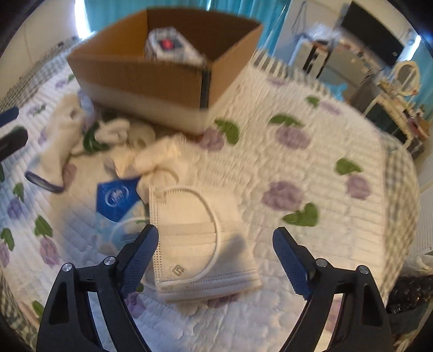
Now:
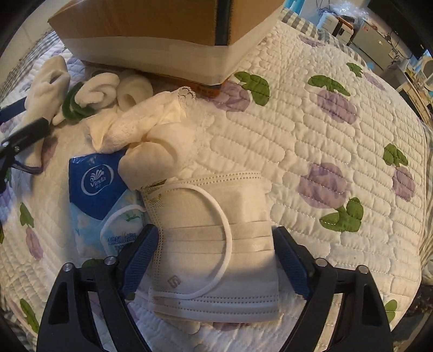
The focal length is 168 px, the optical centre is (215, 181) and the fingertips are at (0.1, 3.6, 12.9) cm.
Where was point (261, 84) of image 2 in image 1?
[233, 127]
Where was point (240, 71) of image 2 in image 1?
[218, 118]
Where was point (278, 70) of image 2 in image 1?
[247, 114]
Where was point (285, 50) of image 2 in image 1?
[254, 95]
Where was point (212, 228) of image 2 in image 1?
[206, 224]
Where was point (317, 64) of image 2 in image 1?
[279, 103]
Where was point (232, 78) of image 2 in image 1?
[211, 126]
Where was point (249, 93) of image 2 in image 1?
[224, 136]
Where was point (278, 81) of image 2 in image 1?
[246, 123]
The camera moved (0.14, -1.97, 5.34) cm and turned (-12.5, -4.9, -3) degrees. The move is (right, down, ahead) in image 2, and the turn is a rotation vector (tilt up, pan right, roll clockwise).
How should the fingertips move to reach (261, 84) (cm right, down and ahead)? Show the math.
Match in image 1: (233, 127)
Lens distortion: too large to triangulate
Depth by eye ≈ 13.9 cm
Right of the camera ≈ 4.4 cm
Down from the camera ≈ -9.5 cm
From the fingertips = (right, down, depth) − fingertips = (4.4, -9.5, 13.9) − (0.1, 3.6, 12.9) = (4.3, -13.1, 1.0) cm
Between the fingers? no
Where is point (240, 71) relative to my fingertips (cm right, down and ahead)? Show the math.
Match in image 1: (218, 118)
Lens distortion: too large to triangulate
Depth by eye ≈ 14.5 cm
Right of the camera ≈ 2.6 cm
Down from the camera ≈ -11.5 cm
From the fingertips = (right, down, depth) − fingertips = (2.6, -11.5, 14.5) − (0.1, 3.6, 12.9) = (2.5, -15.1, 1.6) cm
Between the fingers? no
